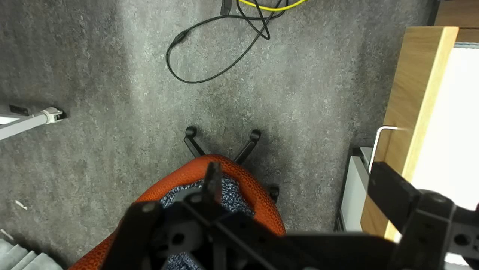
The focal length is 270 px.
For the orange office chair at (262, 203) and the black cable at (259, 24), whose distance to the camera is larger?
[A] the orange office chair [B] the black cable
[B] the black cable
